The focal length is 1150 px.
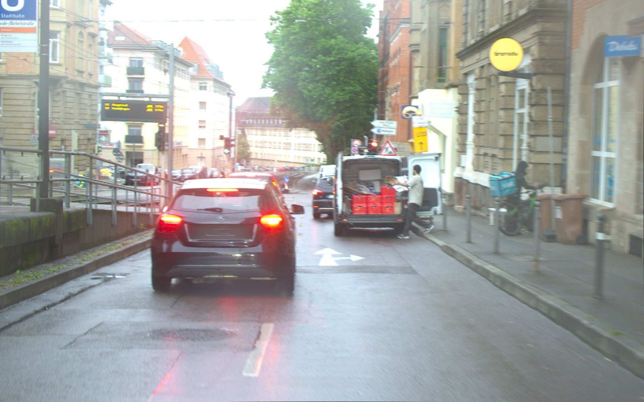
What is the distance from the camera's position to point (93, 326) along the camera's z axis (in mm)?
11674

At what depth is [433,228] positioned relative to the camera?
27436mm

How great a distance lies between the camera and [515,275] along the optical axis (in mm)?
15404

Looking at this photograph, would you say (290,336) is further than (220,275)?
No

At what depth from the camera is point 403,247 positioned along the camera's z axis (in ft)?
77.2

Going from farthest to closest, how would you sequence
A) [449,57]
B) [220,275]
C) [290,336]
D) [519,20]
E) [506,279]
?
[449,57]
[519,20]
[506,279]
[220,275]
[290,336]

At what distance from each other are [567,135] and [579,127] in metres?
0.32

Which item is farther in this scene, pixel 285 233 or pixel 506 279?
pixel 506 279

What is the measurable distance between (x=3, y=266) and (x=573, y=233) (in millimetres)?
10929

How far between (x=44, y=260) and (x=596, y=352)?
28.7 ft

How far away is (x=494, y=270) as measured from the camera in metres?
16.7

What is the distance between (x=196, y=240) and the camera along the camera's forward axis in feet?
44.1

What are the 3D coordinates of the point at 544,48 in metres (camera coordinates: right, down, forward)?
(5.14, -3.37, 26.27)

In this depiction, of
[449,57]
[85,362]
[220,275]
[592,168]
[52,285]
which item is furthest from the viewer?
[449,57]

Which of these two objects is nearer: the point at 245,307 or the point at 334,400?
the point at 334,400

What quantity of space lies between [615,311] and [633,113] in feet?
27.3

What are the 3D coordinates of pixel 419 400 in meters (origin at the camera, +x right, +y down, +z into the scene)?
(0.69, 1.41, 8.02)

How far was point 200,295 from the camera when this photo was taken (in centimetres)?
1361

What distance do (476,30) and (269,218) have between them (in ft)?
91.1

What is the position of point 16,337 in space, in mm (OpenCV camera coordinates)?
(-2921, 1342, 11073)

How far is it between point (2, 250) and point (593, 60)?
12543 mm

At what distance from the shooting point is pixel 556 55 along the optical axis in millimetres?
25876

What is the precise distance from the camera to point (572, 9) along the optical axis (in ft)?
84.1
